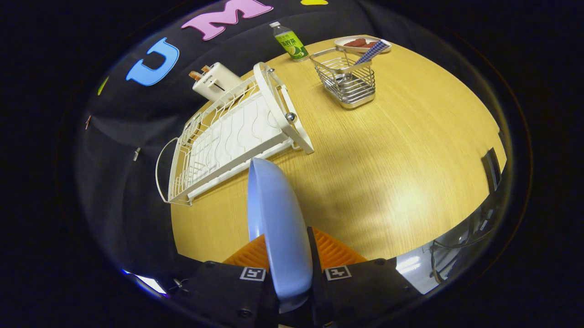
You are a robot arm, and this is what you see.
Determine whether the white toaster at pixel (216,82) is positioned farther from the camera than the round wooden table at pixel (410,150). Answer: yes
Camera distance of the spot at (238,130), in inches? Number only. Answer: 13.1
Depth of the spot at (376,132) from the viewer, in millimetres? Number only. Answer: 205
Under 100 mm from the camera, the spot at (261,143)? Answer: no
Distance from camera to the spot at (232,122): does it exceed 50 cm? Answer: no
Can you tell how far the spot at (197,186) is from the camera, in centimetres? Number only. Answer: 26.3
